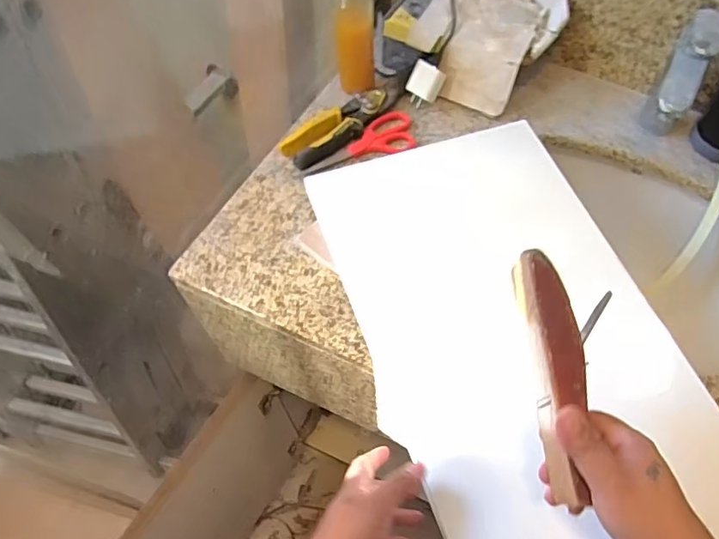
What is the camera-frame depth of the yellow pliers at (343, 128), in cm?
71.0
